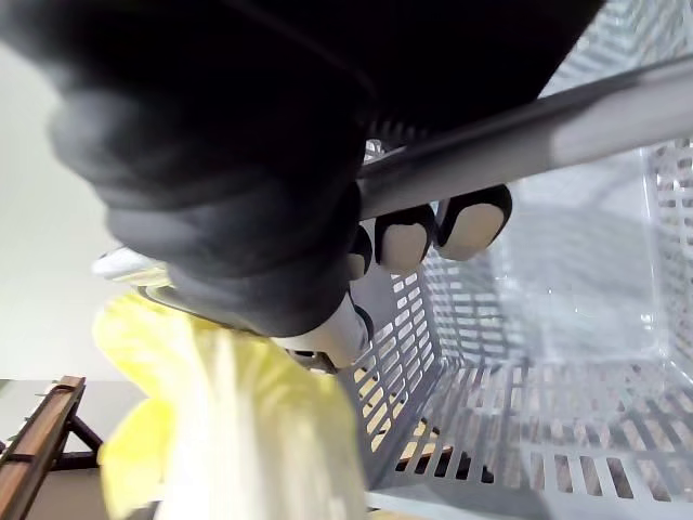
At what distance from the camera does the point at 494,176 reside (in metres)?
0.069

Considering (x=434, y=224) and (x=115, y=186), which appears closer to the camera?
(x=115, y=186)

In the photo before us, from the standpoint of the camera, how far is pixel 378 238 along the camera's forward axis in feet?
0.311

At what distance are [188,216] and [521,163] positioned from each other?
0.214 feet

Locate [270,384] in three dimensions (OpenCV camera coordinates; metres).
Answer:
(-0.029, 0.047, 0.139)

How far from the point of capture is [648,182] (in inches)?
10.44

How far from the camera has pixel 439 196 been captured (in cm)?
7.4

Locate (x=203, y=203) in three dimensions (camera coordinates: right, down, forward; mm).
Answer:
(-24, -12, 57)

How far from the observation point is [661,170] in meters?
0.251

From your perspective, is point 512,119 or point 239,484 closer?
point 512,119

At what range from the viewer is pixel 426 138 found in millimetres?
71

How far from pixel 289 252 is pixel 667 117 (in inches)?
2.69

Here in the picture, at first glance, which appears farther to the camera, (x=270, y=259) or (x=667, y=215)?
(x=667, y=215)

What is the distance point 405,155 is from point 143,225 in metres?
0.056

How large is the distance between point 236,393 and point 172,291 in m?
0.053

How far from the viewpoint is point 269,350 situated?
5.71 inches

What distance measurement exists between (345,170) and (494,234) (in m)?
0.057

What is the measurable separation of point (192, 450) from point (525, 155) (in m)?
0.150

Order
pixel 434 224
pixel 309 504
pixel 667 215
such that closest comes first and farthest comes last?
pixel 434 224
pixel 309 504
pixel 667 215

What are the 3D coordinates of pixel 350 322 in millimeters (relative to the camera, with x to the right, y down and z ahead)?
(3, 14, 92)

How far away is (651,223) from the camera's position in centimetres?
25.1

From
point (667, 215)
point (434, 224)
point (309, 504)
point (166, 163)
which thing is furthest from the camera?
point (667, 215)

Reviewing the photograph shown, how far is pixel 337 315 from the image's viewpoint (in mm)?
83
